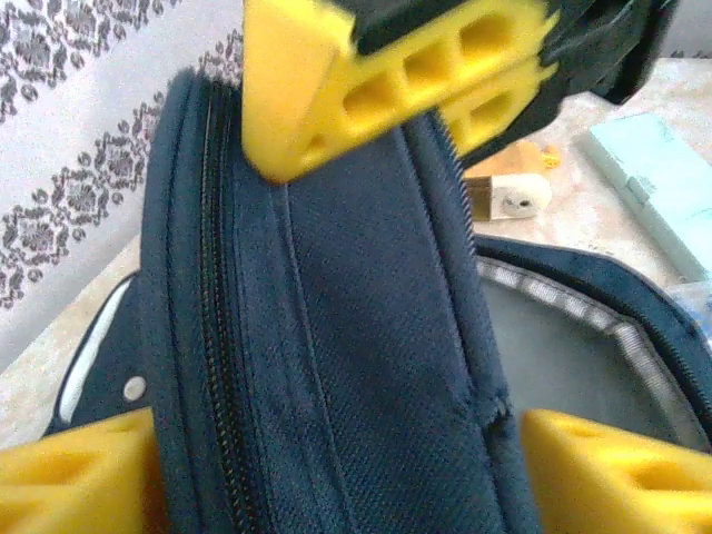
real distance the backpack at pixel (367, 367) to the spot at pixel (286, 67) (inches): 2.3
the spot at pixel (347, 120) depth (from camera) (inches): 3.3
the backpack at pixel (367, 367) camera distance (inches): 3.2
